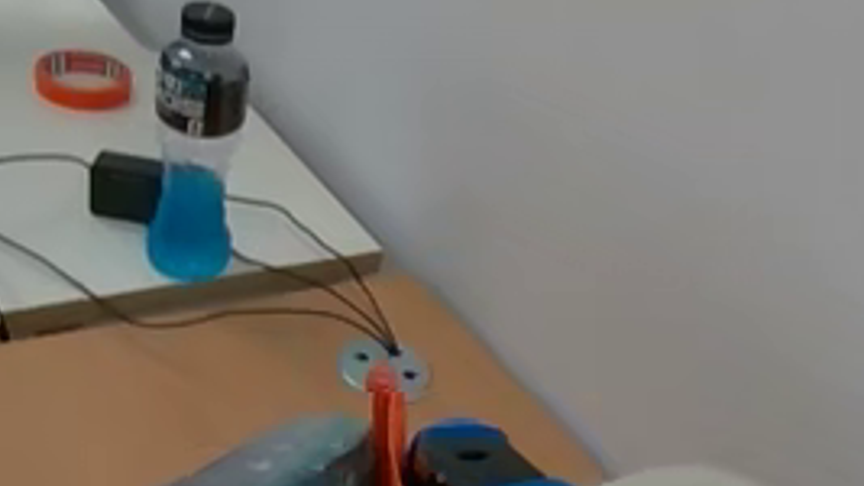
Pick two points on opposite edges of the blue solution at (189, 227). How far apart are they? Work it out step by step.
True size ≈ 9.3 cm
Endpoints: (189, 166), (189, 280)
Apparent size = 280 - 166 = 114 px
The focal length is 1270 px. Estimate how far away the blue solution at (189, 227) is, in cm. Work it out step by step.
Depth = focal length * true size / apparent size = 1270 * 9.3 / 114 = 103.6 cm
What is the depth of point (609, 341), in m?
0.956
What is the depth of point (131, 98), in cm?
124.1
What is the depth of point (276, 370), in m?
0.994
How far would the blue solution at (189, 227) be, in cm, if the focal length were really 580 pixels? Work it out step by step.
Depth = focal length * true size / apparent size = 580 * 9.3 / 114 = 47.3 cm
